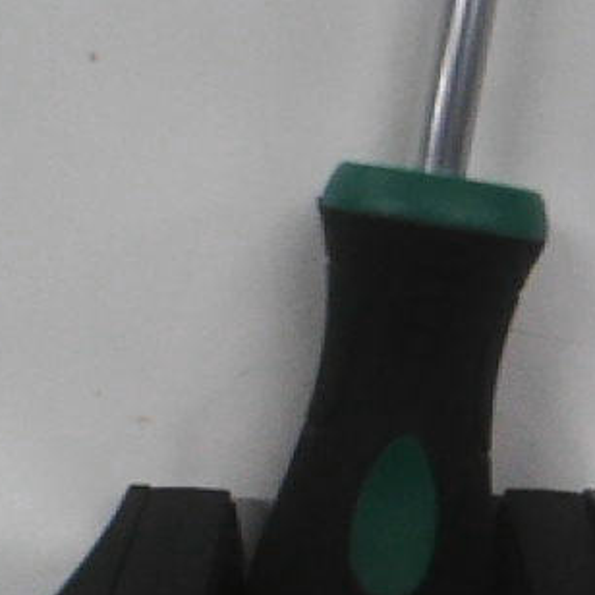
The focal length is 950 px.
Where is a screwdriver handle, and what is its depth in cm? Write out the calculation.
Location: (369, 580)
Edges: (287, 479), (494, 503)
Apparent size = sqrt((494 - 287)^2 + (503 - 479)^2) = 208 px
True size ≈ 2.2 cm
Depth = focal length * true size / apparent size = 950 * 2.2 / 208 = 10.0 cm
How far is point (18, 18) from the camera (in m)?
0.117
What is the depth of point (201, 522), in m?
0.098
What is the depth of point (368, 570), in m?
0.097
